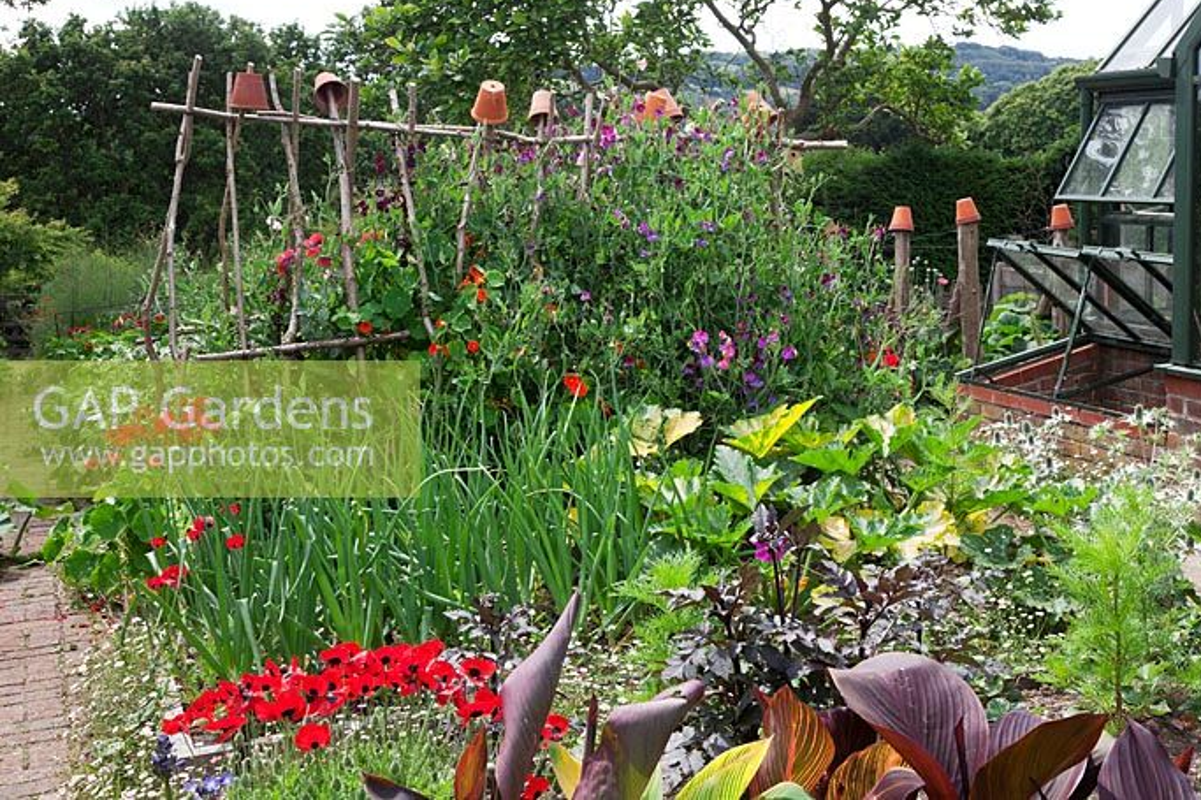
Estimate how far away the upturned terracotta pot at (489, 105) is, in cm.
579.7
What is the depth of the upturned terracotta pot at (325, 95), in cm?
563.7
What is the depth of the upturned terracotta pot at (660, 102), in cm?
666.0
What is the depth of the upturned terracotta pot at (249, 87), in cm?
537.1
